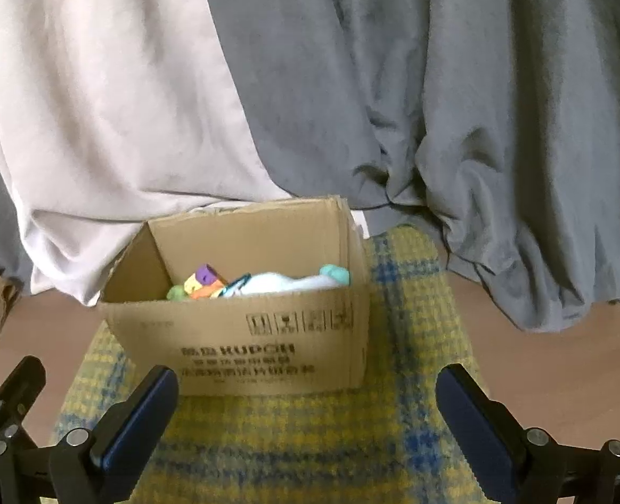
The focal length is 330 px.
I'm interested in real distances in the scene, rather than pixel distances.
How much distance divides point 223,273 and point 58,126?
12.50 inches

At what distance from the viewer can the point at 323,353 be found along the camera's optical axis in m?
0.278

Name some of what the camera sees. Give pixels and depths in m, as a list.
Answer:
- open cardboard box (248,351): 0.274 m
- multicoloured cube toy (205,280): 0.381 m
- round brown table (568,362): 0.310 m

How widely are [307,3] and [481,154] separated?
12.00 inches

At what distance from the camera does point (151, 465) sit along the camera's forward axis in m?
0.258

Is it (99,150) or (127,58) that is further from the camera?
(99,150)

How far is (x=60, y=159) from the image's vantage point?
1.120ft

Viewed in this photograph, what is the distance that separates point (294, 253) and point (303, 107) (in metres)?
0.190

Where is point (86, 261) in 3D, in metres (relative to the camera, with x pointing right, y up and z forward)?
(-0.364, -0.010, 0.447)

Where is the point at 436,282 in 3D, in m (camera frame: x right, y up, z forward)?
(0.183, -0.042, 0.450)

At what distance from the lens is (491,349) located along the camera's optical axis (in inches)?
13.83

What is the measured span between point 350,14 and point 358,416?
45.1cm

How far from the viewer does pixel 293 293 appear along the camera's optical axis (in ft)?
0.771

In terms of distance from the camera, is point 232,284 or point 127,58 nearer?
point 232,284

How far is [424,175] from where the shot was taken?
1.295 ft

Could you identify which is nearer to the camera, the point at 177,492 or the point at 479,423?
the point at 479,423

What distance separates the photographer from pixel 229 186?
0.495m

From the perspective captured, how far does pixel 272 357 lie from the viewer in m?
0.280
